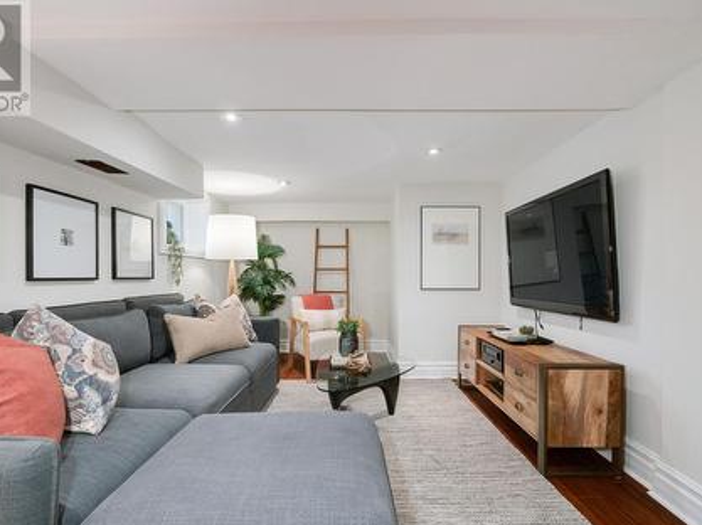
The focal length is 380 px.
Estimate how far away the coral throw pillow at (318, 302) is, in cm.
469.1
